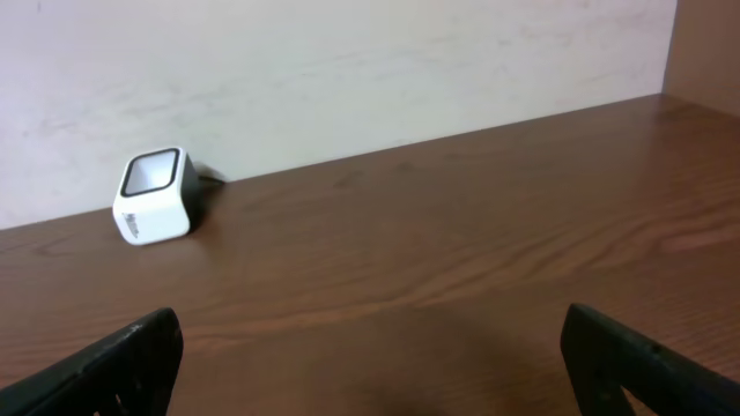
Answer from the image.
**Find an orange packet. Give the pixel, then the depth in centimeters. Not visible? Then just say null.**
null

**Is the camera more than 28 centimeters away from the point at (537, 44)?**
Yes

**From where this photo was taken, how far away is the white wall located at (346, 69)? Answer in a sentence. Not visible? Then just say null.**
Along the camera's viewing axis, the white wall located at (346, 69) is 52.1 centimeters out.

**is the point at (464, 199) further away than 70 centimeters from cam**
No

